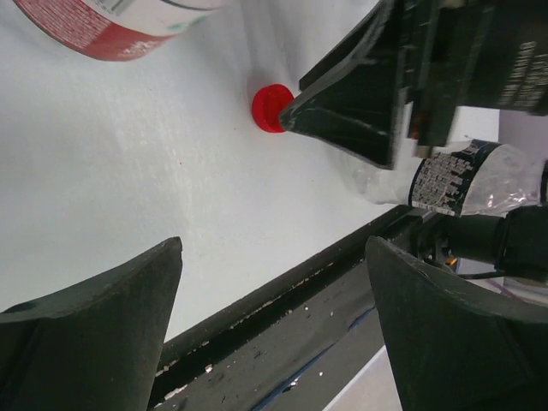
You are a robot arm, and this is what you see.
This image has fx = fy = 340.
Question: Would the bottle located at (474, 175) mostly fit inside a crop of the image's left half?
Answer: no

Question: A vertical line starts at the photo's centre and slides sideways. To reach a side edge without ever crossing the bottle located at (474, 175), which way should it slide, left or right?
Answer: left

